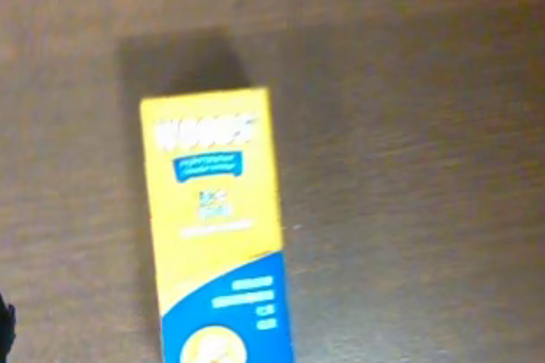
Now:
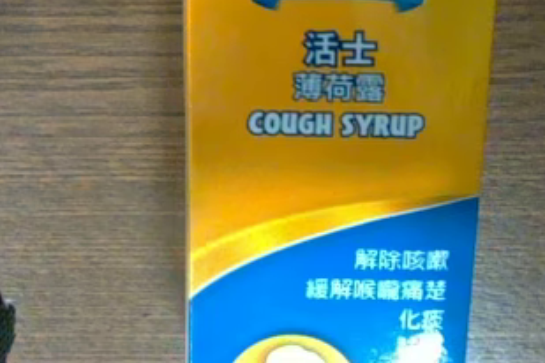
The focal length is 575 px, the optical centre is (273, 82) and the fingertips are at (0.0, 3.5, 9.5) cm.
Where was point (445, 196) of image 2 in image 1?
[266, 252]
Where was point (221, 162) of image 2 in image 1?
[169, 252]
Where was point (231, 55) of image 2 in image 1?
[169, 205]
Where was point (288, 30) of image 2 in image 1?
[191, 192]
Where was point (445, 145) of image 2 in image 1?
[261, 230]
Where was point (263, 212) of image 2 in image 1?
[190, 270]
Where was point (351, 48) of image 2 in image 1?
[217, 196]
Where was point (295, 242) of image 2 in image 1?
[206, 282]
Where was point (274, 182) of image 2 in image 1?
[193, 256]
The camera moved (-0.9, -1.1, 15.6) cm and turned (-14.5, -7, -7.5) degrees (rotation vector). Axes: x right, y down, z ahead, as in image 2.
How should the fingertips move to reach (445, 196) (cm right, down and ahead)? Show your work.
Match in image 1: (266, 252)
Lens distortion: small
Corrected for the turn = (266, 252) rotated by (14.5, 7, 7.5) degrees = (323, 105)
Parallax in x = 323 − 445 = -122 px
Pixels from centre = 323 − 273 = 50 px
Depth = (focal length × move right − pixels from centre × move ahead) / parallax = (575 × (-0.9) − 50 × 15.6) / (-122) = (-517.5 − 780) / (-122) = -1297.5 / (-122) = 10.6 cm
Right of the camera = (x − centre x) × depth / focal length = (445 − 273) × 10.6 / 575 = 3.2 cm
Down from the camera = (y − centre y) × depth / focal length = (196 − 82) × 10.6 / 575 = 2.1 cm
Offset = (right, down, depth) − fingertips = (3.2, 2.1, 10.6) − (0.0, 3.5, 9.5) = (3.2, -1.4, 1.1) cm
Is that point where the fingertips would close? no
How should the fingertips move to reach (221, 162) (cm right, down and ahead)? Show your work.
Match in image 1: (169, 252)
Lens distortion: small
Corrected for the turn = (169, 252) rotated by (14.5, 7, 7.5) degrees = (232, 91)
Parallax in y = 91 − 162 = -71 px
Pixels from centre = 91 − 82 = 9 px
Depth = (focal length × move down − pixels from centre × move ahead) / parallax = (575 × (-1.1) − 9 × 15.6) / (-71) = (-632.5 − 140.4) / (-71) = -772.9 / (-71) = 10.9 cm
Right of the camera = (x − centre x) × depth / focal length = (221 − 273) × 10.9 / 575 = -1.0 cm
Down from the camera = (y − centre y) × depth / focal length = (162 − 82) × 10.9 / 575 = 1.5 cm
Offset = (right, down, depth) − fingertips = (-1.0, 1.5, 10.9) − (0.0, 3.5, 9.5) = (-1.0, -2.0, 1.4) cm
Is that point where the fingertips would close? no
